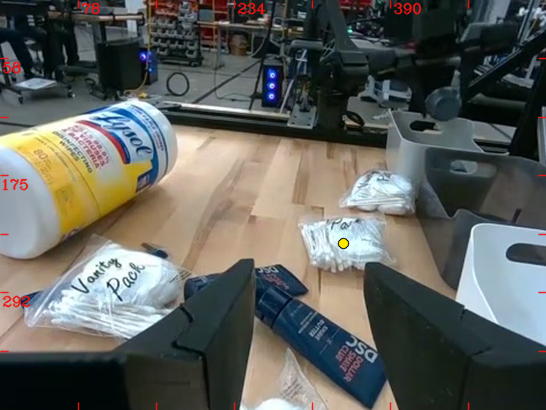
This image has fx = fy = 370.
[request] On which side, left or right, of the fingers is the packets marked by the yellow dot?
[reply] right
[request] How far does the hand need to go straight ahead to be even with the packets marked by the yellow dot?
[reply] 9.5 inches
